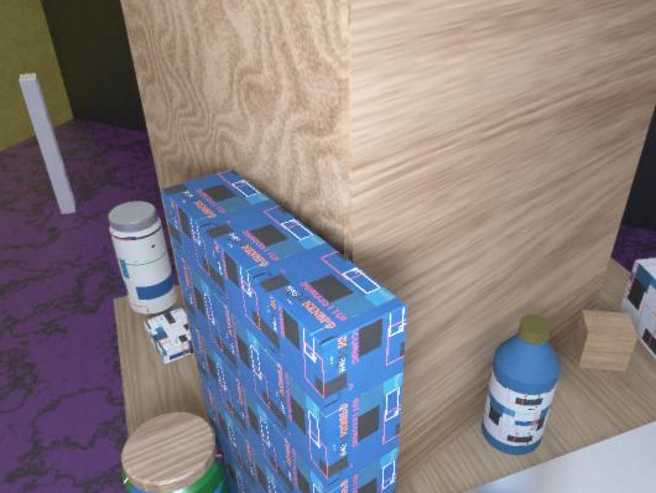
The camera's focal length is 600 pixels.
What's the range from the camera to pixel (165, 470)? -> 49.5 cm
Which sits in front relative to the camera, the box at (296, 393) or the jar at (142, 257)? -> the box
Give the depth of pixel (223, 383) relative to the camera. -> 46.8 cm
From where this photo was taken, how far away is pixel (407, 471)? -> 59.8 cm
